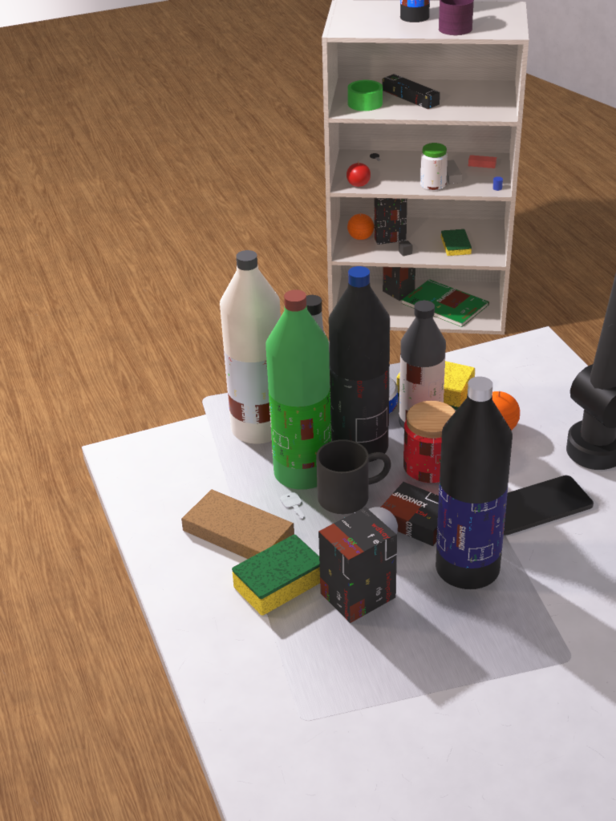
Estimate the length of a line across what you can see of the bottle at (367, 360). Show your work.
Physical size: about 8.6 cm
Opposite edges: (330, 360), (389, 360)
Size in pixels = 389 - 330 = 59 px
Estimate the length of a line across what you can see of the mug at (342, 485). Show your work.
Physical size: about 10.5 cm
Opposite edges: (332, 512), (360, 444)
Size in pixels = sqrt((360 - 332)^2 + (512 - 444)^2) = 74 px
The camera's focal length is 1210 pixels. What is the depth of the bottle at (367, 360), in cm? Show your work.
Depth = focal length * physical size / size in pixels = 1210 * 8.6 / 59 = 176.4 cm
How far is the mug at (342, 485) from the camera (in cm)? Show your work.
Depth = focal length * physical size / size in pixels = 1210 * 10.5 / 74 = 171.7 cm
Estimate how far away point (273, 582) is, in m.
1.60
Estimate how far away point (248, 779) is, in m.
1.40
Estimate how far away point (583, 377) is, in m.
1.77
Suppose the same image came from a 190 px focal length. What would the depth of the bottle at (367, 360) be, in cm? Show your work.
Depth = focal length * physical size / size in pixels = 190 * 8.6 / 59 = 27.7 cm
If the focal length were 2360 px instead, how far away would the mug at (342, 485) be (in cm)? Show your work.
Depth = focal length * physical size / size in pixels = 2360 * 10.5 / 74 = 334.9 cm
